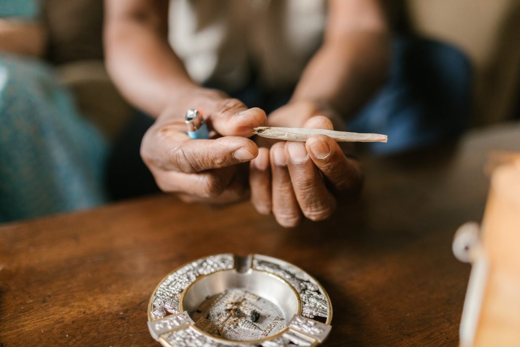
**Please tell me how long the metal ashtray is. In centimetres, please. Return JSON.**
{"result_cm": 12.5}

